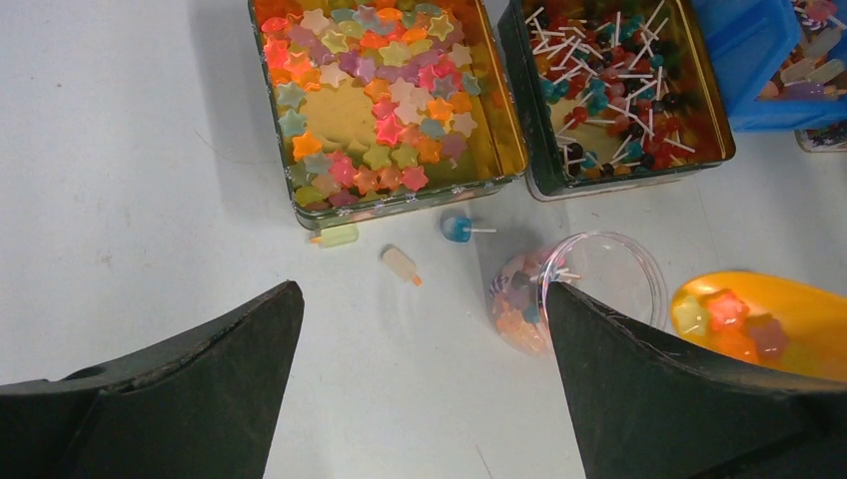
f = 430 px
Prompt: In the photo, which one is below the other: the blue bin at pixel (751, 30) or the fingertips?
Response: the fingertips

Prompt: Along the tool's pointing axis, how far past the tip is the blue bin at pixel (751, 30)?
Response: 26.1 centimeters

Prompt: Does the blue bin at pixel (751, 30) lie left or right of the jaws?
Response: right

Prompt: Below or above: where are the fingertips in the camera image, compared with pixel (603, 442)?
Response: above

